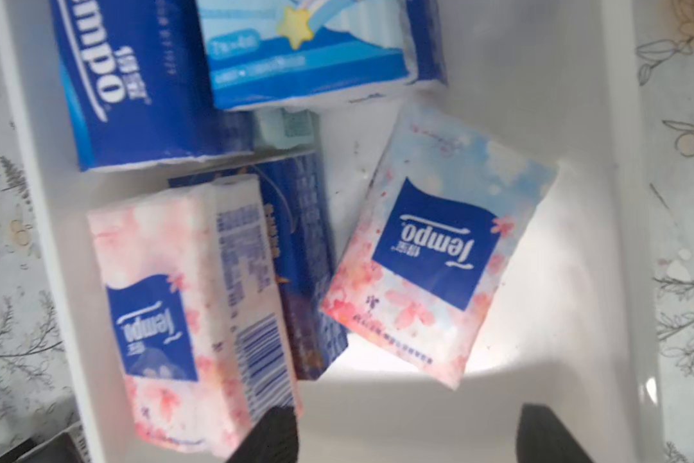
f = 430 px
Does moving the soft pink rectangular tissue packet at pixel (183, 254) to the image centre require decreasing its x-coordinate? No
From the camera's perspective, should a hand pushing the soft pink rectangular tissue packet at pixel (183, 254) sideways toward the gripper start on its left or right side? Left
